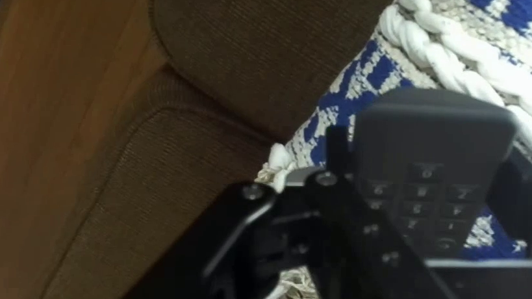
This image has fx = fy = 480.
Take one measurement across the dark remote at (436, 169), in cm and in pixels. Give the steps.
Real size ≈ 4.6 cm
Edges: (354, 127), (486, 195)
Size in the image = √((486 − 354)² + (195 − 127)²) = 148 px
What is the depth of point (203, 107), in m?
0.42
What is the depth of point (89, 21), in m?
0.94
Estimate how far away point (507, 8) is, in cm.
23.0
